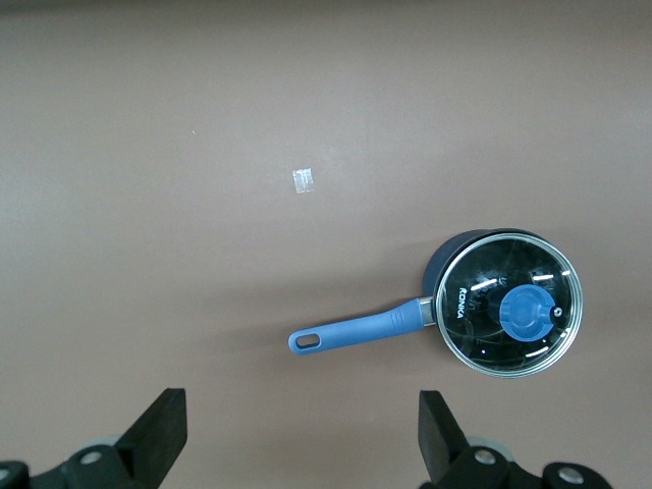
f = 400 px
**Which side of the lid at [507, 297] do I nudge, right or left, so it ends up farther from the middle of the image?**
left

**If a finger tracing straight across the picture must touch the blue handle at [403, 320] before the lid at [507, 297], does it start from the left or right?**
left

**Scanning the photo from the right edge inward, does the blue handle at [403, 320] show up later than the blue knob at [526, 306]?**
yes

**Moving the blue knob at [526, 306] away from the photo's centre by pushing: which side is the pusher on, right or left?**
left

**Suppose the robot's fingers can barely span the blue knob at [526, 306]. Would they span the lid at [507, 297]?**
no

